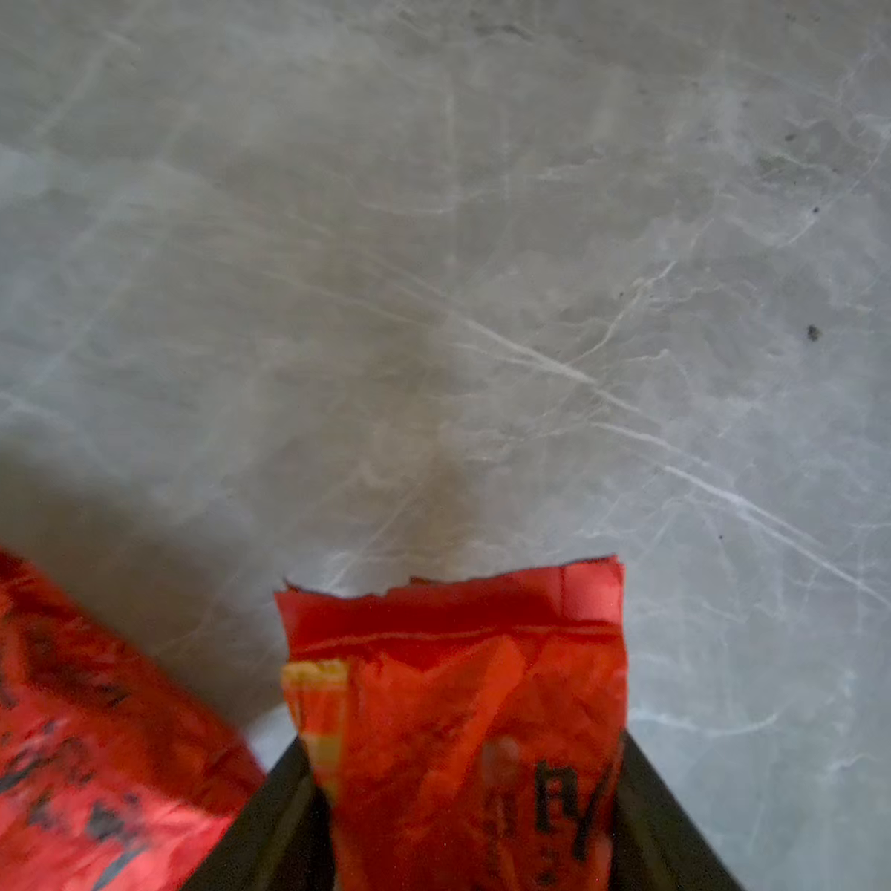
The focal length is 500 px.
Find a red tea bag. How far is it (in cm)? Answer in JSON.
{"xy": [457, 691], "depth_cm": 7.0}
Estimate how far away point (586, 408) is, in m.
0.14
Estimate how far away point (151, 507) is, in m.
0.12
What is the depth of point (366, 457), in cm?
13.3
